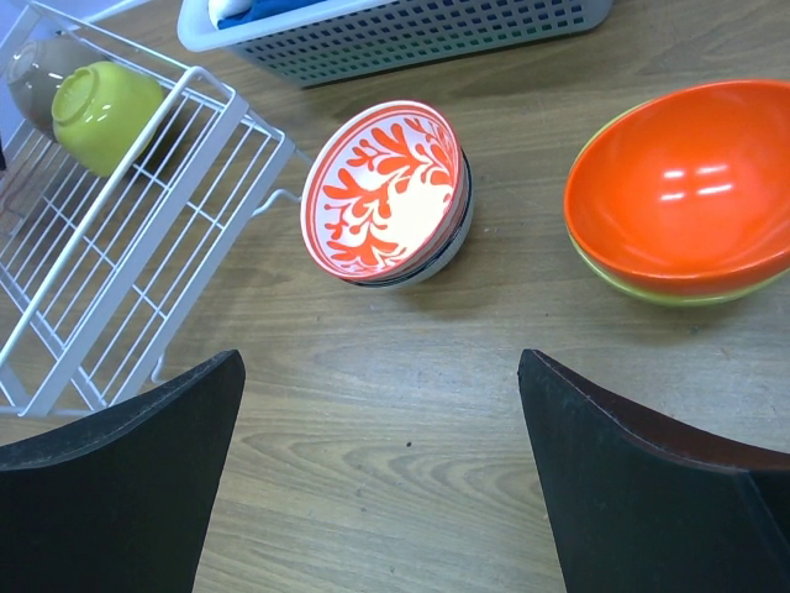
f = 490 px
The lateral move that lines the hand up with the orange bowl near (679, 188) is 15.2 cm right.
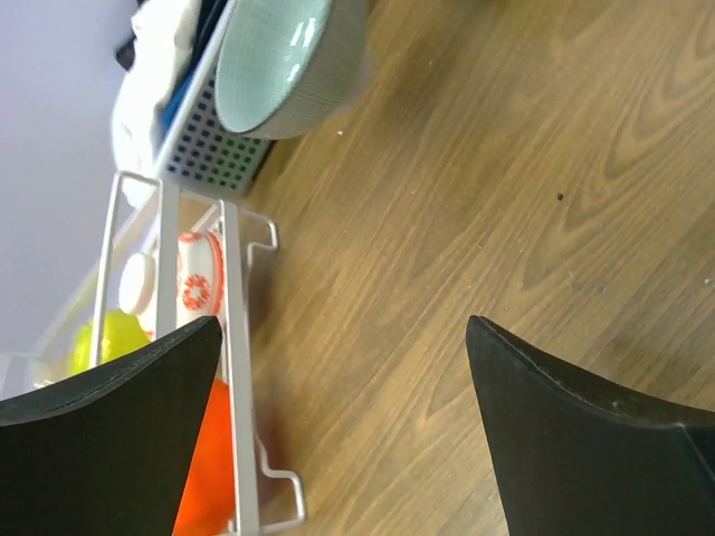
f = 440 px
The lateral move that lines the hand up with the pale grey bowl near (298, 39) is 3.3 cm left.
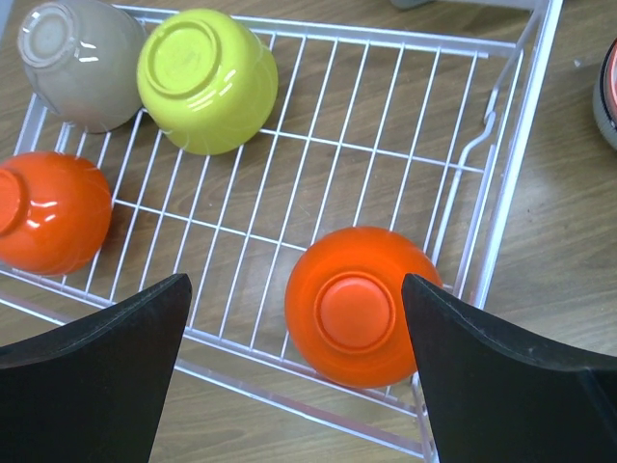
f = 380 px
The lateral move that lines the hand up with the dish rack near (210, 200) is 8.9 cm left.
